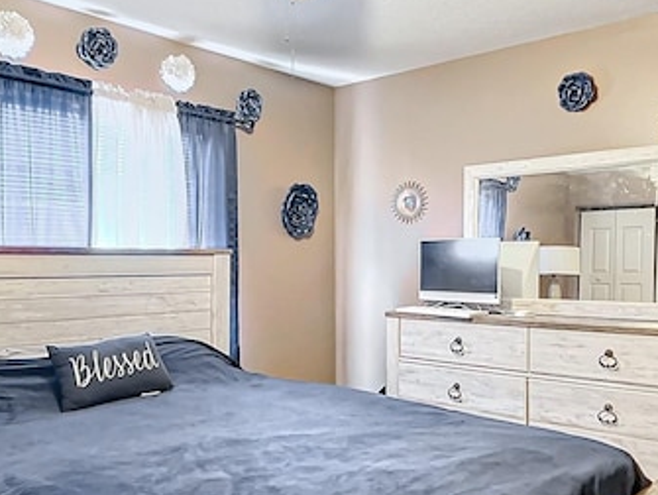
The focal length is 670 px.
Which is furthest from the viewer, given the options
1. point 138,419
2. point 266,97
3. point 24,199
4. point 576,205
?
point 266,97

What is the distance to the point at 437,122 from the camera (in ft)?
13.3

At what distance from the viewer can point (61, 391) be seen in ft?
8.11

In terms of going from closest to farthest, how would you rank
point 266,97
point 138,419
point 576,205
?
point 138,419
point 576,205
point 266,97

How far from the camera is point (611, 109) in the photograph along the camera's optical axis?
11.0 feet

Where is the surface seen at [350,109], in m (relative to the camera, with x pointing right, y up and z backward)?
(0.14, 0.93, -4.48)

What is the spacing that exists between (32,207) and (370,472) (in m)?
2.01

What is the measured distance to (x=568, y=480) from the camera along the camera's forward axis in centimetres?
171

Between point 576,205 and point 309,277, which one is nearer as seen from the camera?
point 576,205

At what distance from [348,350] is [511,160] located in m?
1.64

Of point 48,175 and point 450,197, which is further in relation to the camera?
point 450,197

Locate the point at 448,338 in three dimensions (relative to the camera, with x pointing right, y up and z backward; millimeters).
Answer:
(600, -460, -3419)

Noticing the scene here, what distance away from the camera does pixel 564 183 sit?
346cm

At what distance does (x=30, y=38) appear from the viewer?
9.60ft

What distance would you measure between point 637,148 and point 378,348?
1952 millimetres

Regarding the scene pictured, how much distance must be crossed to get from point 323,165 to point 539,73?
1478 mm

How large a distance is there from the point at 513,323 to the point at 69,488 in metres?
2.19

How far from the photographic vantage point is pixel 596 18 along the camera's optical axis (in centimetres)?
328

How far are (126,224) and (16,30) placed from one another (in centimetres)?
100

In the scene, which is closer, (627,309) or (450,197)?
(627,309)

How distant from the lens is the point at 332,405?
2.44m

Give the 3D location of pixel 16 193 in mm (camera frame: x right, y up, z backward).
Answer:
(-1363, 236, -2873)

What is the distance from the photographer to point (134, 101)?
3.34 meters
